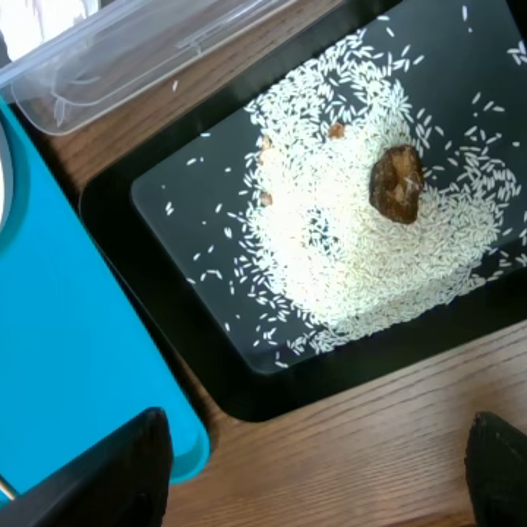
Q: You're trying to reach the black tray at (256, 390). Move left or right? Reply in plain English.
A: left
Q: Along the direction of approach, how far does the black tray lie ahead of the tips in inches? Reply in plain English.
A: 7.9 inches or so.
